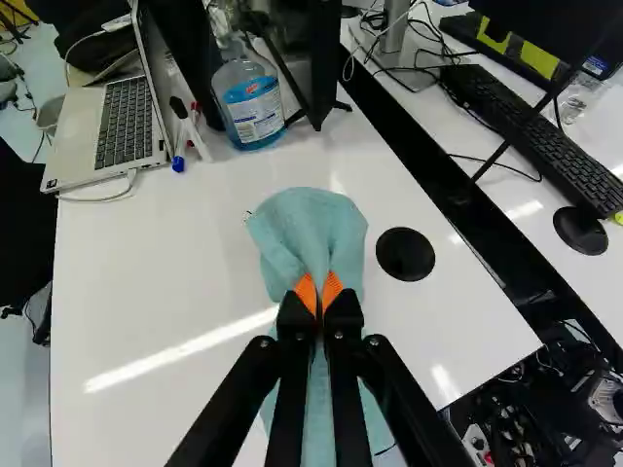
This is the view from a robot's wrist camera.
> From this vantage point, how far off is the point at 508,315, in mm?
316 mm
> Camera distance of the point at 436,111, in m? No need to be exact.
0.50 m
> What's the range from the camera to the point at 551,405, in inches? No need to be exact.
29 in
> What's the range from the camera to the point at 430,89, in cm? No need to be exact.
53 cm
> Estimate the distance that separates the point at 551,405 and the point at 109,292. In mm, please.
1219 mm
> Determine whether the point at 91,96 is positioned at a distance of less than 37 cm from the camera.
no
